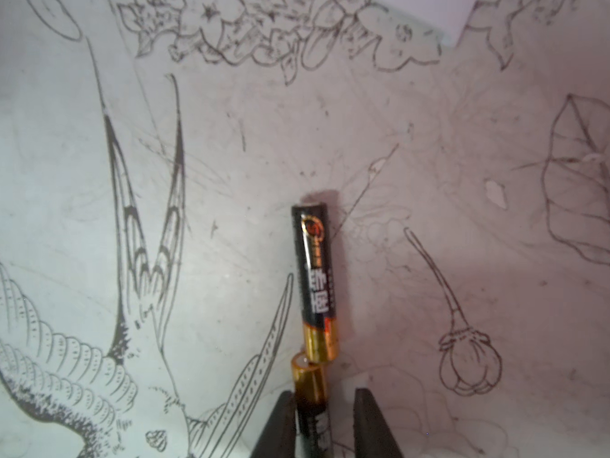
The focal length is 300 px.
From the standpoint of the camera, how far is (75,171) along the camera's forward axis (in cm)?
9.9

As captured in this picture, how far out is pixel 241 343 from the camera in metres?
0.10

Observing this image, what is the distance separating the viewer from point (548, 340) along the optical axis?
0.09 metres

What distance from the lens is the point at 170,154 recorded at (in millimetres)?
94

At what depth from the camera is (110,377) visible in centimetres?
11.0

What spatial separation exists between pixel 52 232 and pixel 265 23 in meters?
0.09

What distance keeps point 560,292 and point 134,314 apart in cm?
13.3

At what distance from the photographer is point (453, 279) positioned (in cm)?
8.8

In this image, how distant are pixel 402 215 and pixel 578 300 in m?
0.06

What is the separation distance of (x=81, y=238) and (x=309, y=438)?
9.3 cm

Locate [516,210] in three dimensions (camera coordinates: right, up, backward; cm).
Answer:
(6.0, 0.5, -8.3)

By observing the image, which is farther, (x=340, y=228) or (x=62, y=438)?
(x=62, y=438)

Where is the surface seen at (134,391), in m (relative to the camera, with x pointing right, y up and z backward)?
(-0.059, -0.053, -0.110)

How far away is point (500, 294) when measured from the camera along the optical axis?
3.43 inches

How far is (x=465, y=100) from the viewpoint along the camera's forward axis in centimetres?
8.0

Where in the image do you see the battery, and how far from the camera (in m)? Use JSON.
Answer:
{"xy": [314, 439], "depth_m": 0.095}

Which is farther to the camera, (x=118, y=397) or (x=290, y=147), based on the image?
(x=118, y=397)
